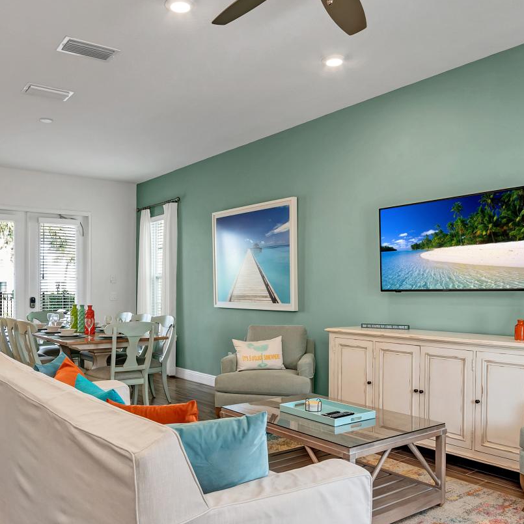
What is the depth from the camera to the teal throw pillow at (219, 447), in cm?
169.4
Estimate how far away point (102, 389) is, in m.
2.29
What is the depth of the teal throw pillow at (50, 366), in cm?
280.1
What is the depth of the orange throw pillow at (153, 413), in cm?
199.5
